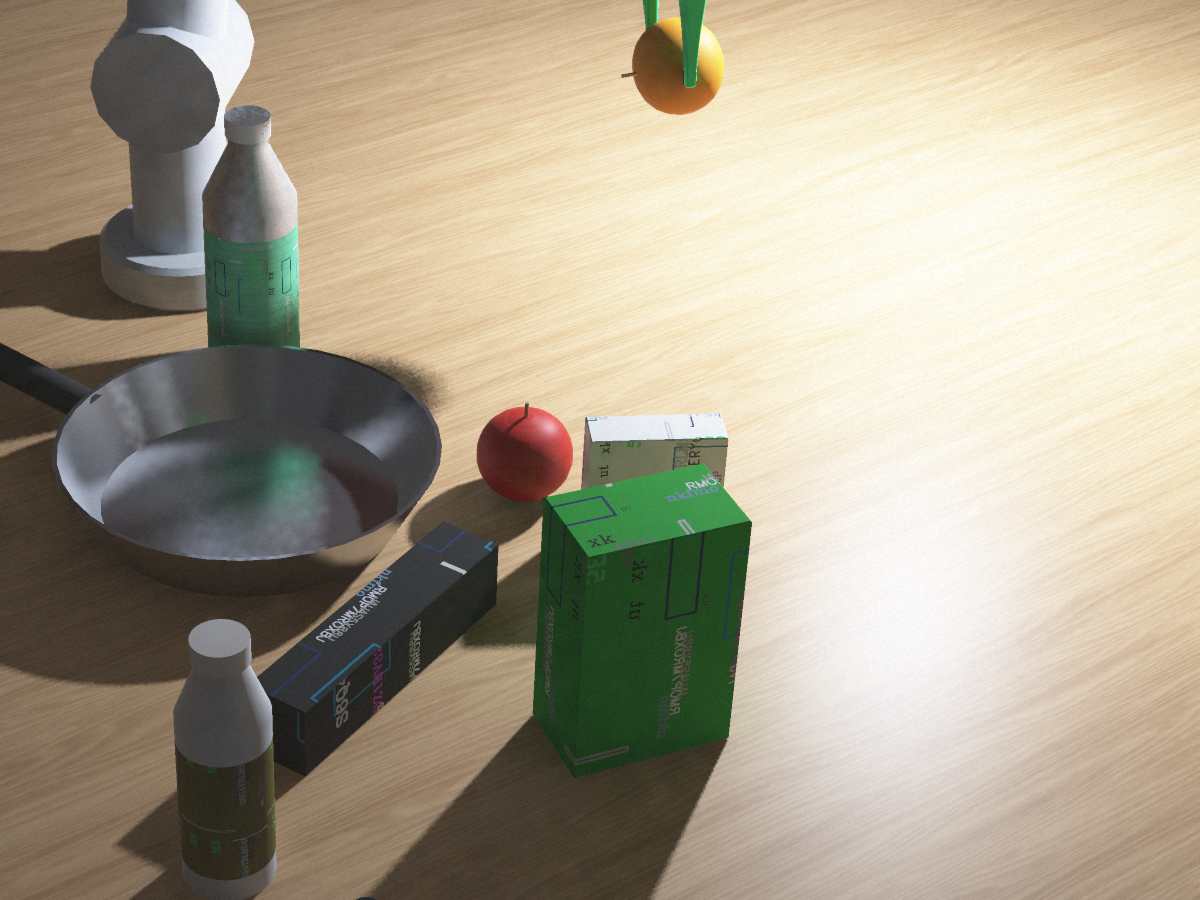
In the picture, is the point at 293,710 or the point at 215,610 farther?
the point at 215,610

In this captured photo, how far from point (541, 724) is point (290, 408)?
0.35 m

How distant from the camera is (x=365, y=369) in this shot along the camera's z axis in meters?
1.59

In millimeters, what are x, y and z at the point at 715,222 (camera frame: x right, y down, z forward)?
(89, -176, 1877)

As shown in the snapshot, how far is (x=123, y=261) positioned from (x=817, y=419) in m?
0.50

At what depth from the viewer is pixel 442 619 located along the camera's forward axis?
140.7 centimetres

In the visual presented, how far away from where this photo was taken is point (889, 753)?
4.495 feet

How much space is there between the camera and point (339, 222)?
6.053ft

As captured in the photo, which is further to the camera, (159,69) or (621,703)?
(159,69)

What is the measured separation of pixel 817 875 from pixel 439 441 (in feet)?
1.30

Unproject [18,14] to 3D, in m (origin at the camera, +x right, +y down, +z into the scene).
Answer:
(-0.508, -0.381, 2.123)

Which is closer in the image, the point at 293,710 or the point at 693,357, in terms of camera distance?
the point at 293,710

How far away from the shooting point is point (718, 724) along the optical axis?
4.472ft

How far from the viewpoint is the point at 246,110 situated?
1.57m

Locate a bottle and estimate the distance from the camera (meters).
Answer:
[224,767], 1.195 meters

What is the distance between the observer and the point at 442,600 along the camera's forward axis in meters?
1.40

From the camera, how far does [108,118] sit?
5.419 feet

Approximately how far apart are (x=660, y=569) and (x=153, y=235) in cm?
60.0
